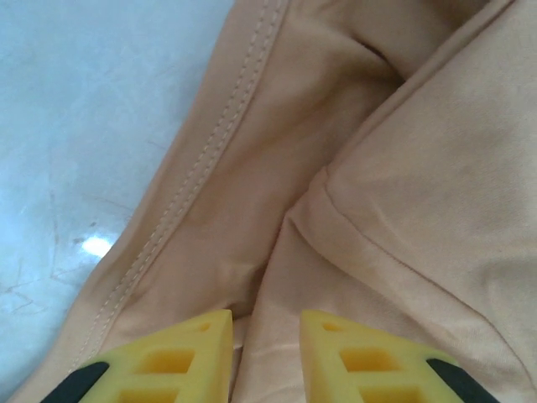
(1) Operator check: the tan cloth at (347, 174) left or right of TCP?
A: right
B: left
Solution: A
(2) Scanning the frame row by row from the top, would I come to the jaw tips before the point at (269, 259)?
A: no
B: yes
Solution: A
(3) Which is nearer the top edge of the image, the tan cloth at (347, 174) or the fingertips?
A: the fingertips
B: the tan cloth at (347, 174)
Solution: B
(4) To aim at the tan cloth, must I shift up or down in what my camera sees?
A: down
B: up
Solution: B
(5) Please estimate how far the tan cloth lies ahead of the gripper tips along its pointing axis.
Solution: 1.4 cm
